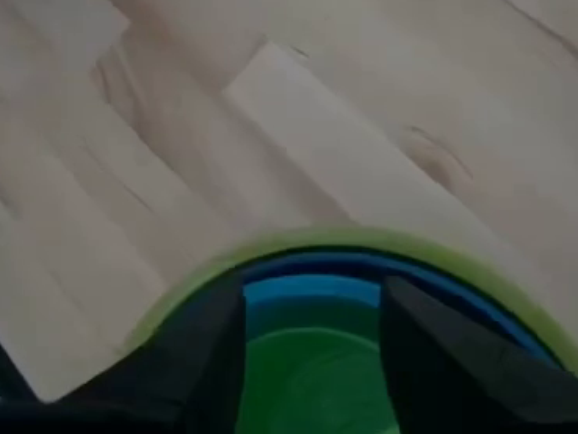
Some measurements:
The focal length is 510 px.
Query: How far apart are the jaw tips and the blue bowl located at (307, 293) in cm?
Result: 7.5
